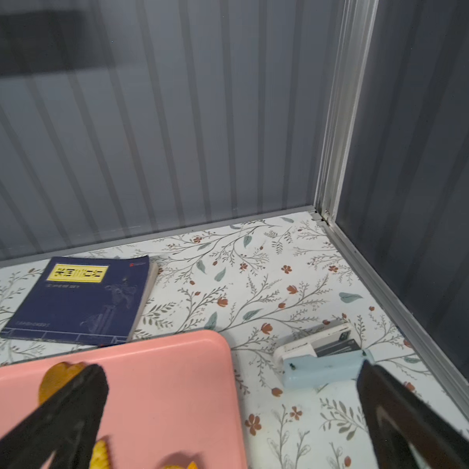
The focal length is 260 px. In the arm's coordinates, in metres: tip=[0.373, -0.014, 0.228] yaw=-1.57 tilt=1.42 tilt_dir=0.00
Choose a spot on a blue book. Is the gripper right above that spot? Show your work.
Blue book: pixel (79, 302)
Going straight down, the gripper lands: below the picture
Offset right in the picture ≈ -0.241 m
Offset up in the picture ≈ 0.208 m
Picture right, in the arm's axes = (cos(yaw), sin(yaw)) = (cos(-1.57), sin(-1.57)) = (0.001, -1.000)
Picture up, in the arm's axes = (-sin(yaw), cos(yaw)) = (1.000, 0.001)
Move = offset right * picture right + offset up * picture up = -0.241 * (0.001, -1.000) + 0.208 * (1.000, 0.001) = (0.208, 0.241) m
New position = tip + move = (0.373, -0.014) + (0.208, 0.241) = (0.581, 0.227) m
Length of the move = sqrt(0.208^2 + 0.241^2) = 0.318 m
Lined up (within 0.02 m)? 0.318 >= 0.02, so no
